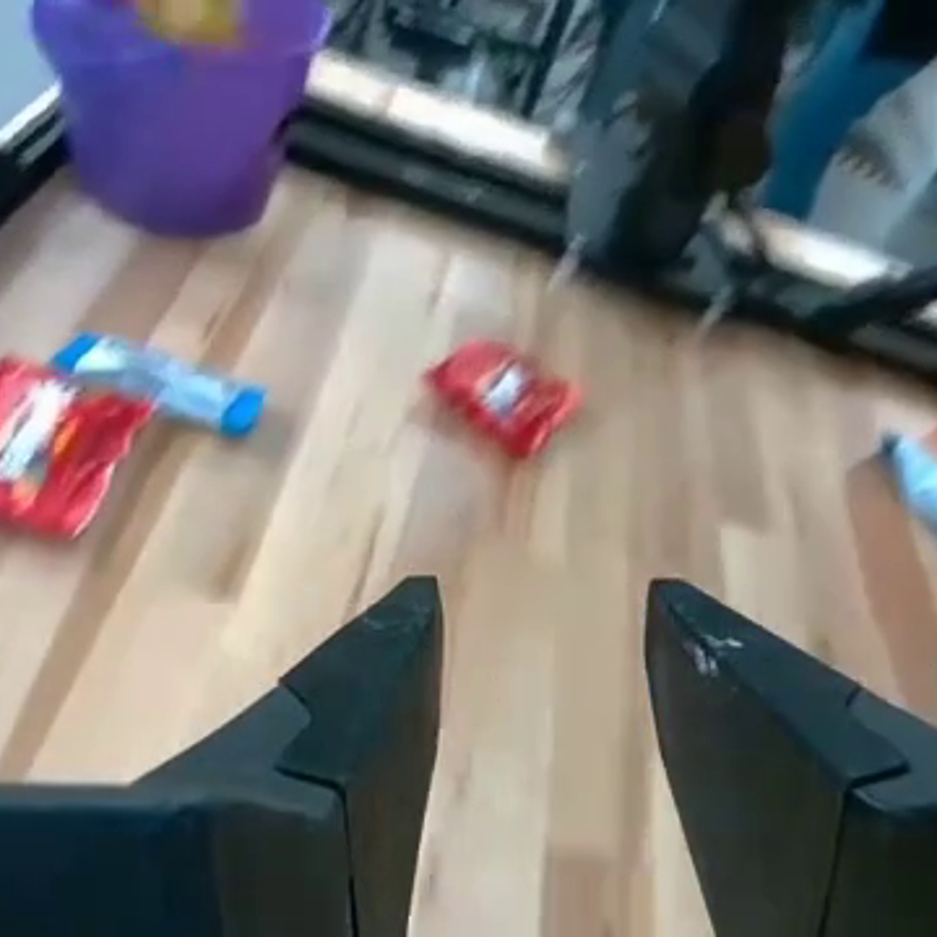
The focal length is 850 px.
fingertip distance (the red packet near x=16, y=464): 0.298 metres
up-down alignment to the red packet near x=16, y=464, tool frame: 0.055 metres down
